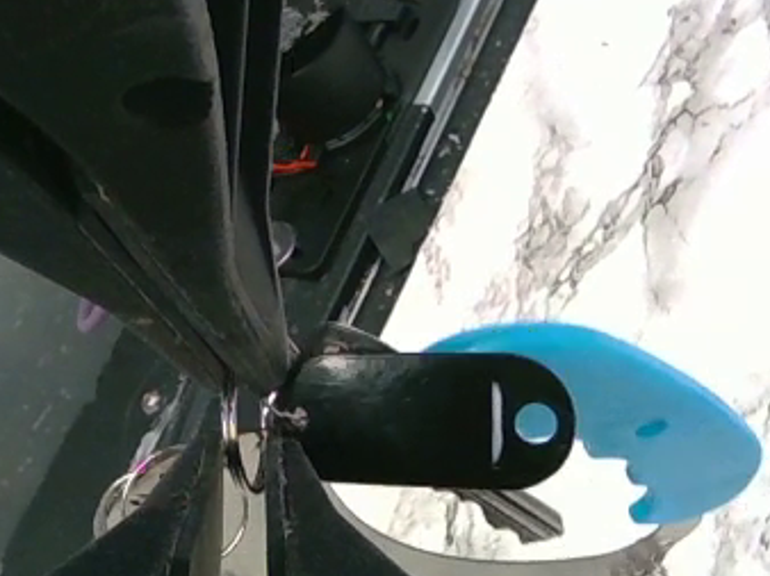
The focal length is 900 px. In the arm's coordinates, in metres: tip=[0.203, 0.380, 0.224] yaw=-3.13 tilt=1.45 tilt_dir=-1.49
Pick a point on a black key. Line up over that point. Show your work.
Black key: at (433, 422)
Going straight down, the gripper lands at: (242, 455)
Error right in the image: about 0.030 m
Error up in the image: about 0.005 m
Image right, in the arm's axes = (cos(yaw), sin(yaw)) = (cos(-3.13), sin(-3.13)) = (-1.000, -0.012)
Image up, in the arm's axes = (-sin(yaw), cos(yaw)) = (0.012, -1.000)
Move = error right * image right + error up * image up = 0.030 * (-1.000, -0.012) + 0.005 * (0.012, -1.000) = (-0.030, -0.005) m
New position = tip + move = (0.203, 0.380) + (-0.030, -0.005) = (0.173, 0.375) m
Length of the move = sqrt((-0.030)^2 + (-0.005)^2) = 0.030 m
Lined up before the move (within 0.02 m)? 0.030 >= 0.02, so no
